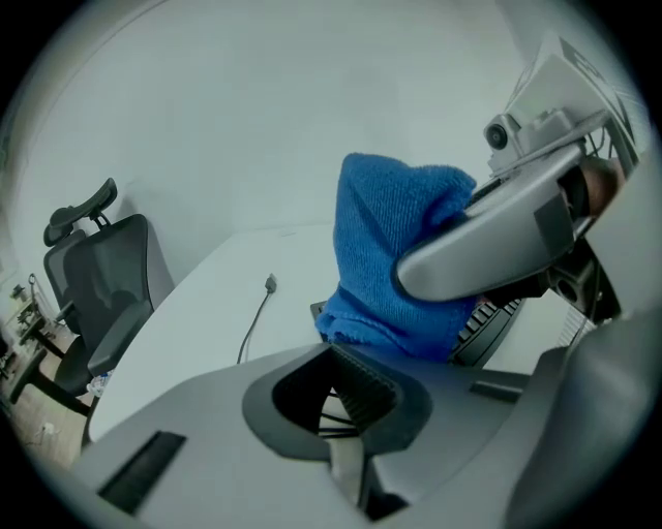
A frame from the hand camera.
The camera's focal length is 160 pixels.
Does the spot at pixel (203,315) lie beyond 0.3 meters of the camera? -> No
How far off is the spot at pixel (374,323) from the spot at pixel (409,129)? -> 70.8 centimeters
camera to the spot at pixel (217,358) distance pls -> 11.8 centimeters
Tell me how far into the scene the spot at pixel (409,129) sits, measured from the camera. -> 44.8 centimeters
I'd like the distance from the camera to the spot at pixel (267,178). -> 45.7 centimeters
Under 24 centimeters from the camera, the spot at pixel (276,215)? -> No
